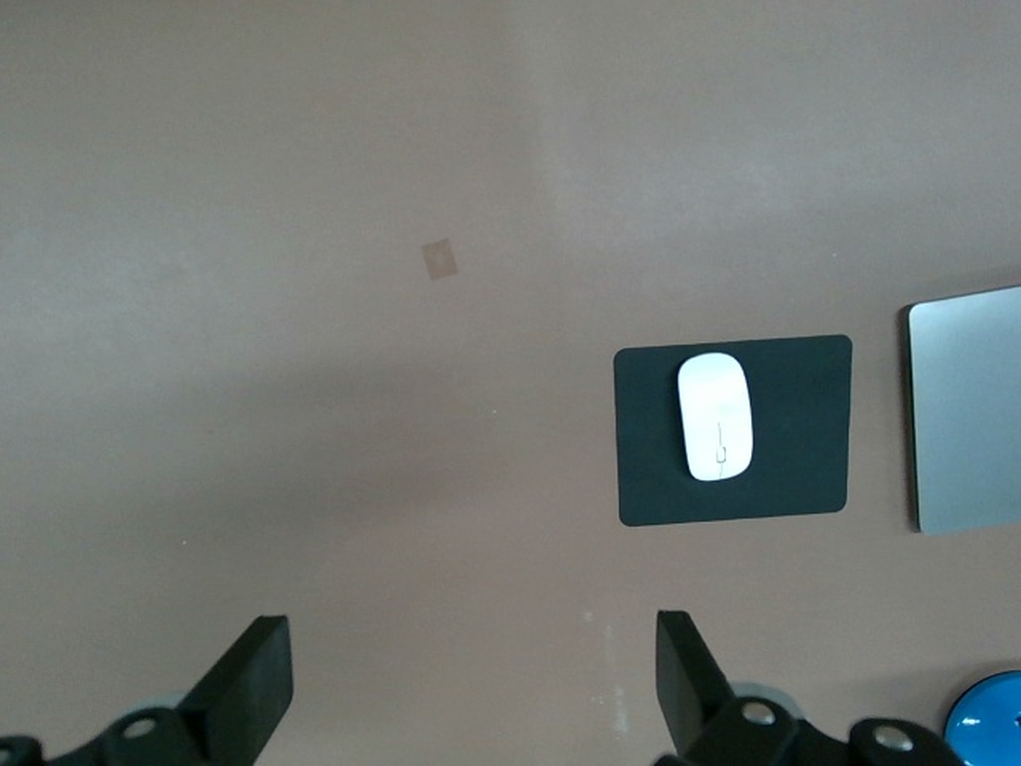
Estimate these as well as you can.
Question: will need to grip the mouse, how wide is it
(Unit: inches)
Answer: 2.3 inches.

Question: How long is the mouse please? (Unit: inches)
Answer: 4.4 inches.

